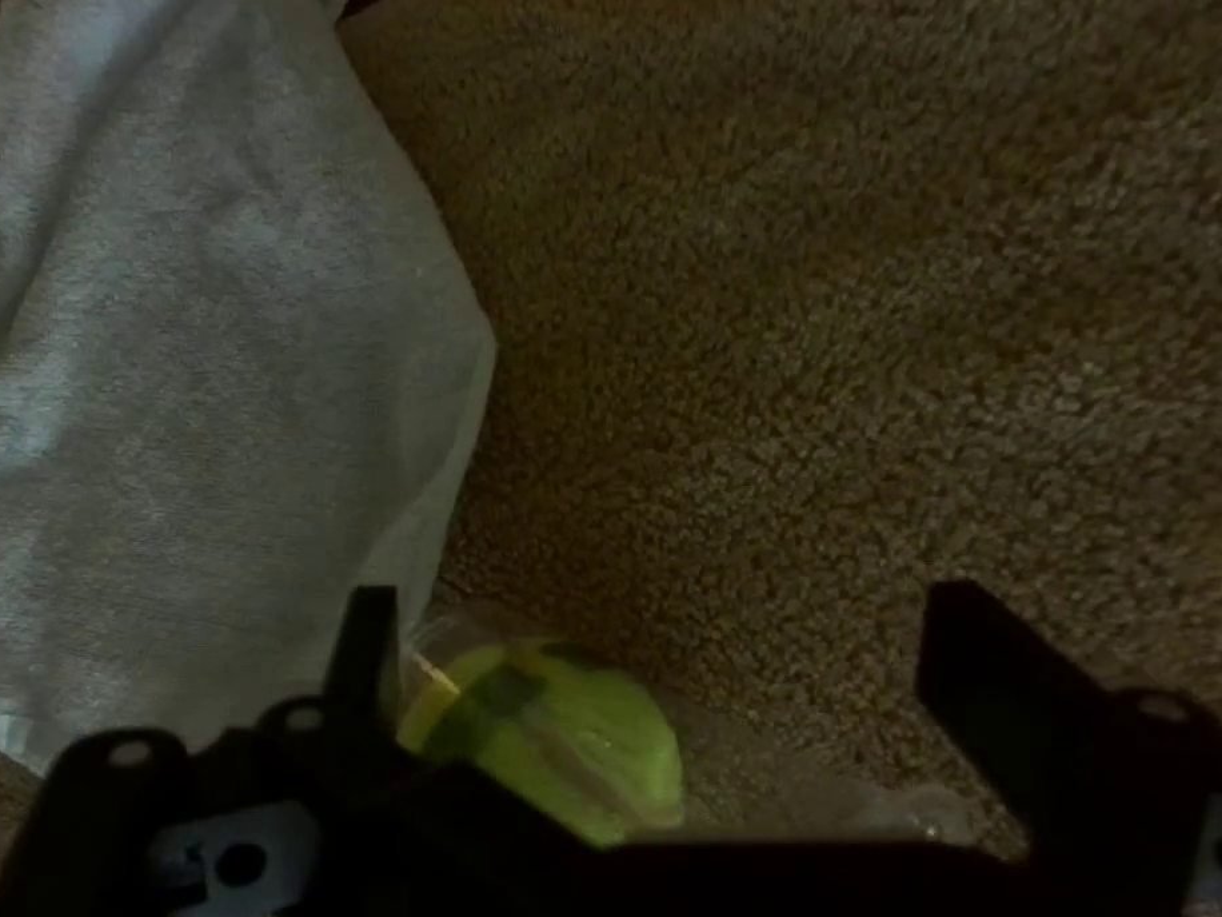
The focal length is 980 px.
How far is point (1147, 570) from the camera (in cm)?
19.0
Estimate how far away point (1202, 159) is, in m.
0.193
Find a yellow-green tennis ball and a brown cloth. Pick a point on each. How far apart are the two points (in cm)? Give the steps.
Yellow-green tennis ball: pixel (531, 712), depth ≈ 19.9 cm
Brown cloth: pixel (893, 248), depth ≈ 22.3 cm
Offset in the image plane ≈ 13.0 cm
Depth offset = 22.3 - 19.9 = 2.4 cm
Straight-line distance = sqrt(offset in the image plane^2 + depth offset^2) = sqrt(13.0^2 + 2.4^2) = 13.2 cm
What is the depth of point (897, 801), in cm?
20.9
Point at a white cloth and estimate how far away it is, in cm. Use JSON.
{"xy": [163, 371], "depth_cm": 34.5}
